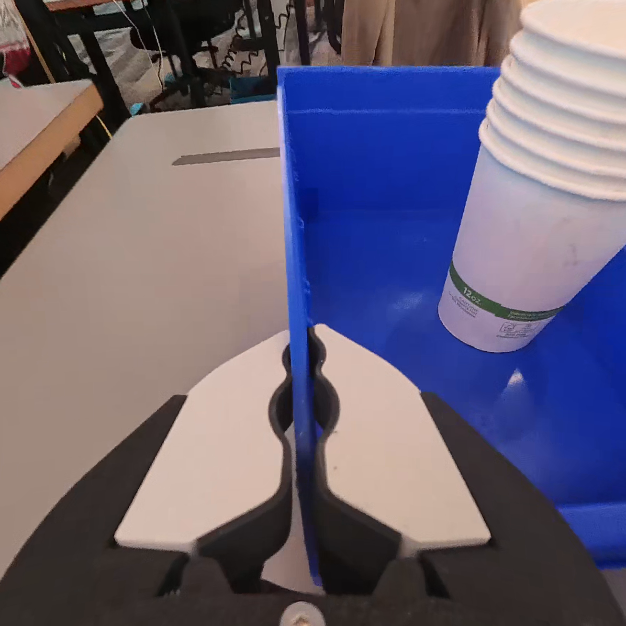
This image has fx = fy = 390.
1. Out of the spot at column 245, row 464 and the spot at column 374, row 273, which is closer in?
the spot at column 245, row 464
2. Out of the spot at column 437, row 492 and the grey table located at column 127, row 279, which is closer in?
the spot at column 437, row 492
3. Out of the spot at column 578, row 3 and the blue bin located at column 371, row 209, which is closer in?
the spot at column 578, row 3
